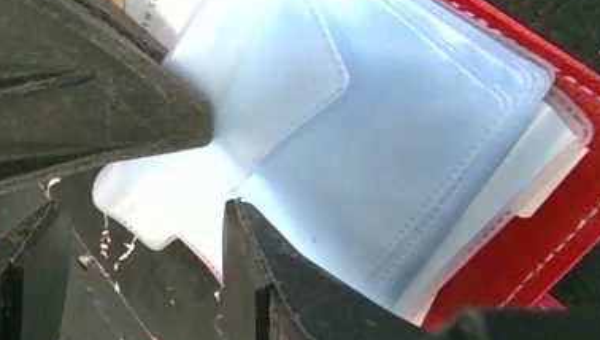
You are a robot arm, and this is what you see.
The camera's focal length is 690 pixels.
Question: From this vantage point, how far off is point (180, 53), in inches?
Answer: 6.6 in

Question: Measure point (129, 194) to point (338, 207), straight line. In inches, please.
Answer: 2.6 in

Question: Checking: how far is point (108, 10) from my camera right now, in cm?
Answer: 16.3 cm

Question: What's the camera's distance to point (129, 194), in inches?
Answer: 7.6 in

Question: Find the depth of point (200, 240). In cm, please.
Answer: 19.1 cm

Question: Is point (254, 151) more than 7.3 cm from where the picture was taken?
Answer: Yes

